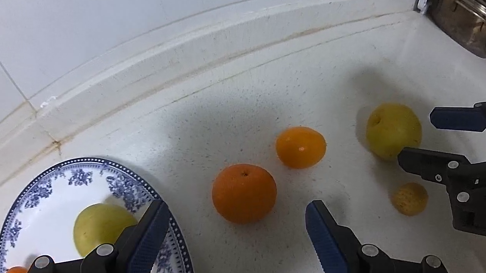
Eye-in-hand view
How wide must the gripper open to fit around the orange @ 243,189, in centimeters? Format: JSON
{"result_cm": 3.8}
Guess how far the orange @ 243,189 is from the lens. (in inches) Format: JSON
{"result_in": 5.2}
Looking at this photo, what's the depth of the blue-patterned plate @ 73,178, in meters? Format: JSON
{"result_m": 0.169}
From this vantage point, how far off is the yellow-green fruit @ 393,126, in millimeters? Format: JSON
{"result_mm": 142}
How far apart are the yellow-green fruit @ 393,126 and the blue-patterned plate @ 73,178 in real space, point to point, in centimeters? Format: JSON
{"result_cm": 25.8}
